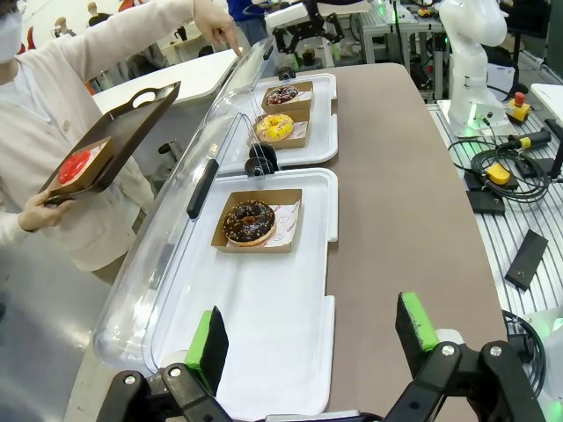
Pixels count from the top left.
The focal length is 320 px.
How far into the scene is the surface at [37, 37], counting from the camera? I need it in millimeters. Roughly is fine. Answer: about 3207 mm
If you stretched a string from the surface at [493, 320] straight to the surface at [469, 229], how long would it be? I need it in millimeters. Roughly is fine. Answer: about 167 mm
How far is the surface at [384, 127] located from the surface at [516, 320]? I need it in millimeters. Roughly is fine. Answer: about 514 mm
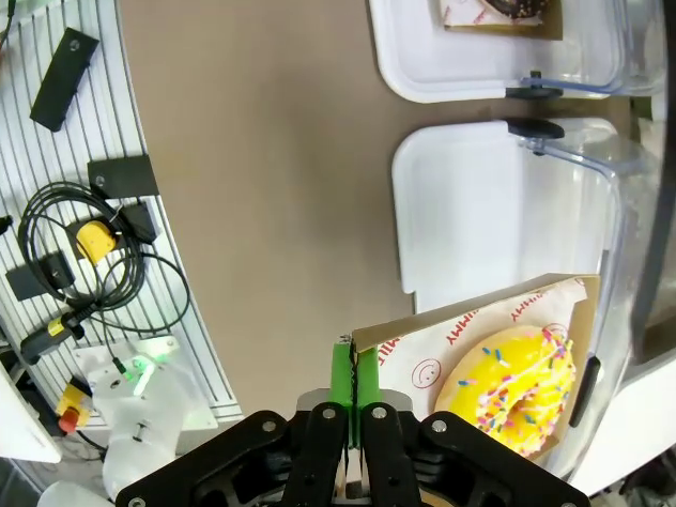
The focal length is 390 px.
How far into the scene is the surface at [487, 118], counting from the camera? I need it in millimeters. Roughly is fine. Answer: about 380 mm
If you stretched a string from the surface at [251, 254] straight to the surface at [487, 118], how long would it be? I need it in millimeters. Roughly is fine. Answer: about 296 mm
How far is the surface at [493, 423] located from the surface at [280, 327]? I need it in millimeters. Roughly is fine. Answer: about 334 mm
